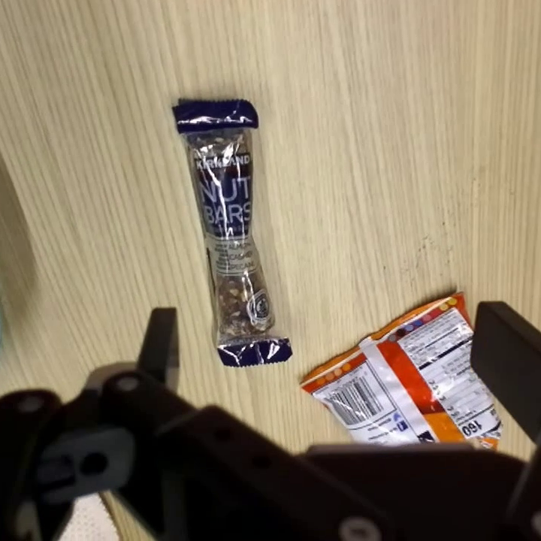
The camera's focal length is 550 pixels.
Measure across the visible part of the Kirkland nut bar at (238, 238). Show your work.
True size ≈ 16.2 cm
Edges: (213, 101), (261, 364)
Apparent size = √((261 - 213)² + (364 - 101)²) = 267 px
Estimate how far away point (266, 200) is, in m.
0.331
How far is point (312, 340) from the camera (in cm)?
36.8
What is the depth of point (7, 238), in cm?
32.1
